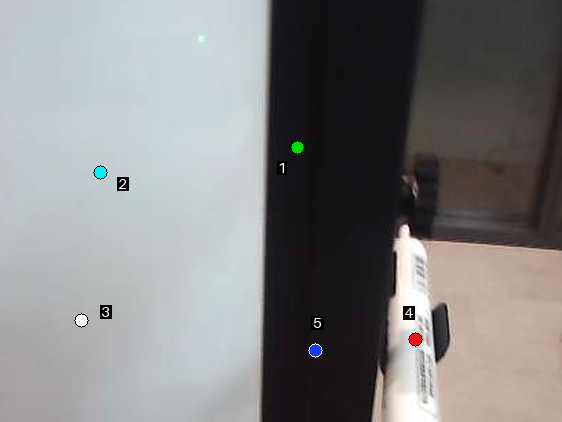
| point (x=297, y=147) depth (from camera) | 0.162 meters |
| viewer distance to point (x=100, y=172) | 0.183 meters |
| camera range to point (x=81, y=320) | 0.207 meters |
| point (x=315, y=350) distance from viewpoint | 0.182 meters |
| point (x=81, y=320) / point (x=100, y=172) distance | 0.054 meters |
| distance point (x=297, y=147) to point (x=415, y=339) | 0.070 meters |
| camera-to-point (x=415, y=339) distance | 0.186 meters |
